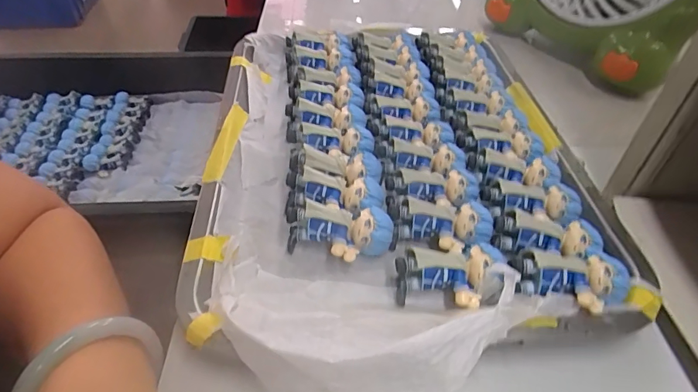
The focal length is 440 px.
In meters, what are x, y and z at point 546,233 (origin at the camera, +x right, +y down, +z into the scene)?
(0.115, 0.022, 0.258)

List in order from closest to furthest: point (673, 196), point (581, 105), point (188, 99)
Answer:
point (673, 196) → point (581, 105) → point (188, 99)

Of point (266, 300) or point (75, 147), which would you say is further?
point (75, 147)

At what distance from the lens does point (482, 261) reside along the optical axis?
9.55 inches

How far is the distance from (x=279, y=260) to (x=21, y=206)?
16.9cm

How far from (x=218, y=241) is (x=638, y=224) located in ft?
0.85

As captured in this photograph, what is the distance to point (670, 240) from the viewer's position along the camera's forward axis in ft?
0.91

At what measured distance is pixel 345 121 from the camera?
1.120ft

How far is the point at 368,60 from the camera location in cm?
39.5

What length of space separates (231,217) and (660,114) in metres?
0.27

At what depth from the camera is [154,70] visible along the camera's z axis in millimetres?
855

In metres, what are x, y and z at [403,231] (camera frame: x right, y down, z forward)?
(0.034, 0.022, 0.277)

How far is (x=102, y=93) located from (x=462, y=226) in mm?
833

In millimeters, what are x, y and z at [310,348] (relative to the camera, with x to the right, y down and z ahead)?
(-17, 67, 194)

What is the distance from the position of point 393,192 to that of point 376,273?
58mm

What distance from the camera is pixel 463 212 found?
0.27 meters

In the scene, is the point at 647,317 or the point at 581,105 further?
the point at 581,105

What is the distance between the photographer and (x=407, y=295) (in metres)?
0.26

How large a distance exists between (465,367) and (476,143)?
180mm

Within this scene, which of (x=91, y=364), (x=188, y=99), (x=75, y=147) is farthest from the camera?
(x=188, y=99)

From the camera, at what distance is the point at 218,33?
1432mm

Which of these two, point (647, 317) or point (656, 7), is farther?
point (656, 7)

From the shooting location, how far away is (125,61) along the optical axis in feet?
2.77
